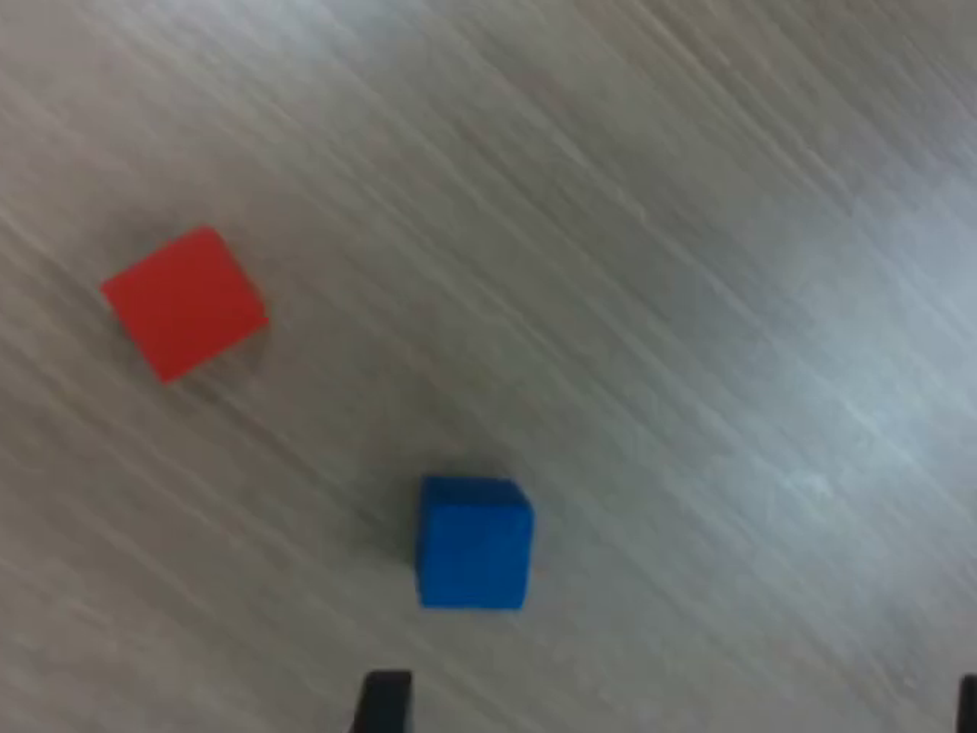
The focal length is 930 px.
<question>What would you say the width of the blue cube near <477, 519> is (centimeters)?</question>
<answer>2.6</answer>
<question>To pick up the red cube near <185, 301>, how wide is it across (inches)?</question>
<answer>1.1</answer>
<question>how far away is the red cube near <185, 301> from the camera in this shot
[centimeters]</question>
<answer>20.2</answer>
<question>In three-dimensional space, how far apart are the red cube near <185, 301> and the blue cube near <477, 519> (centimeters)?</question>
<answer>8.2</answer>
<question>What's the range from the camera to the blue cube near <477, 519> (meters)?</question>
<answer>0.219</answer>
